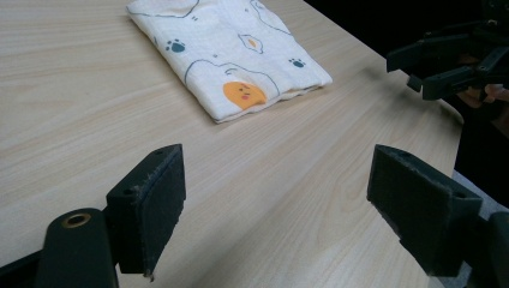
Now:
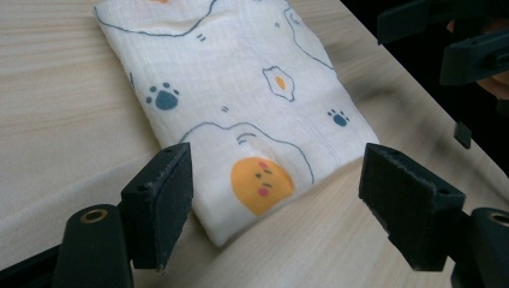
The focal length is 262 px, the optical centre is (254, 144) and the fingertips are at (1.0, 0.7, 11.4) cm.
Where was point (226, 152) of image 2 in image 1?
[219, 76]
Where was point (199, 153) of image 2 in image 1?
[201, 72]
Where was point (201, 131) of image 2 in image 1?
[201, 63]
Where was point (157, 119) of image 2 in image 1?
[174, 57]
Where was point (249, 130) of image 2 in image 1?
[232, 66]
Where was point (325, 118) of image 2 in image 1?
[287, 63]
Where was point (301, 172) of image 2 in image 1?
[270, 87]
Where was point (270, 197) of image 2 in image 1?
[250, 100]
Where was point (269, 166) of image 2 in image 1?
[247, 85]
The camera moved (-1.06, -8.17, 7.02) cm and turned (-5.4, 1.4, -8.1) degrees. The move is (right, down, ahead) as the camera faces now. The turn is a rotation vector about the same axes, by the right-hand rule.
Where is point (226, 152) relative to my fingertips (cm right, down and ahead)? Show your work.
In image 1: (219, 76)
Lens distortion: small
Without the rotation = (219, 76) rotated by (5.4, -1.4, 8.1) degrees = (223, 44)
Parallax in y = 44 − 152 = -108 px
Pixels from centre = 44 − 144 = -100 px
Depth = (focal length × move down − pixels from centre × move ahead) ÷ parallax = (262 × (-8.17) − (-100) × 7.02) ÷ (-108) = (-2140.54 − (-702)) ÷ (-108) = -1438.54 ÷ (-108) = 13.3 cm
Right of the camera = (x − centre x) × depth ÷ focal length = (226 − 254) × 13.3 ÷ 262 = -1.4 cm
Down from the camera = (y − centre y) × depth ÷ focal length = (152 − 144) × 13.3 ÷ 262 = 0.4 cm
From the fingertips = (right, down, depth) − fingertips = (-1.4, 0.4, 13.3) − (1.0, 0.7, 11.4) = (-2.4, -0.3, 1.9) cm
If I closed now, would that point be between the fingertips? no
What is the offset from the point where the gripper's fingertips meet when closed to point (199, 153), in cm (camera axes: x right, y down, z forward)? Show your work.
In image 1: (201, 72)
Lens distortion: small
Without the rotation = (201, 72) rotated by (5.4, -1.4, 8.1) degrees = (205, 37)
Parallax in y = 37 − 153 = -116 px
Pixels from centre = 37 − 144 = -107 px
Depth = (focal length × move down − pixels from centre × move ahead) ÷ parallax = (262 × (-8.17) − (-107) × 7.02) ÷ (-116) = (-2140.54 − (-751.14)) ÷ (-116) = -1389.4 ÷ (-116) = 12.0 cm
Right of the camera = (x − centre x) × depth ÷ focal length = (199 − 254) × 12.0 ÷ 262 = -2.5 cm
Down from the camera = (y − centre y) × depth ÷ focal length = (153 − 144) × 12.0 ÷ 262 = 0.4 cm
From the fingertips = (right, down, depth) − fingertips = (-2.5, 0.4, 12.0) − (1.0, 0.7, 11.4) = (-3.5, -0.3, 0.6) cm
If I closed now, would that point be between the fingertips? maybe
